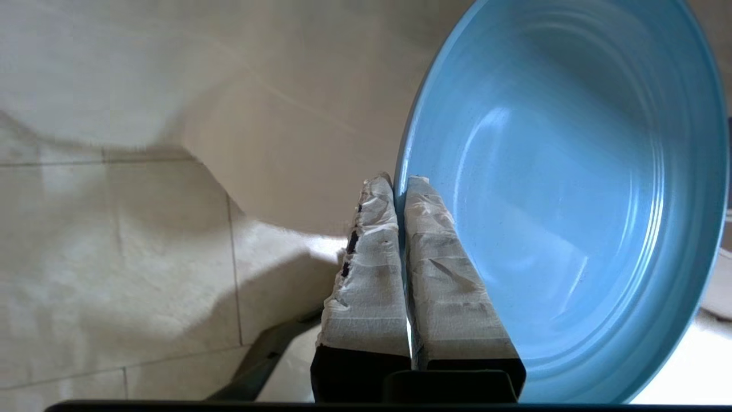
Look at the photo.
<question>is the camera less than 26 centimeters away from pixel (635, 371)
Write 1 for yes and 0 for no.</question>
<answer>1</answer>
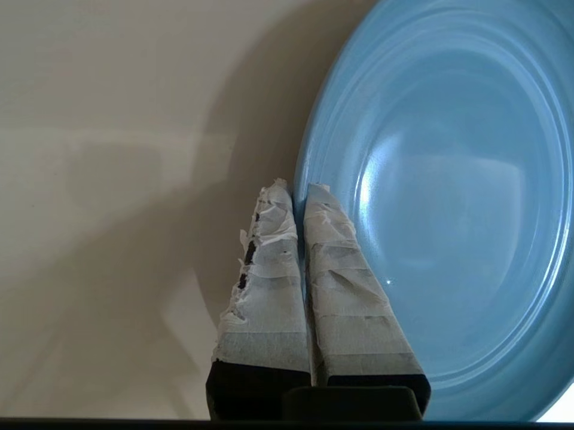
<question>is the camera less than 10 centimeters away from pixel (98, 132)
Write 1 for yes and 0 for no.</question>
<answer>0</answer>
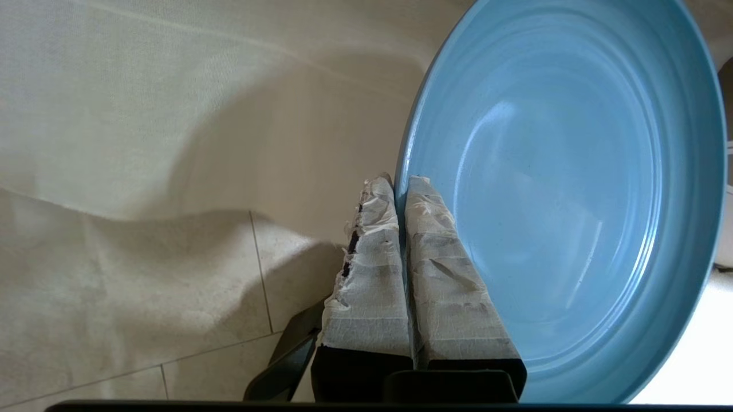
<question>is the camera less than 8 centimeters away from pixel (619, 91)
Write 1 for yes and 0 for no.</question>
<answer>0</answer>
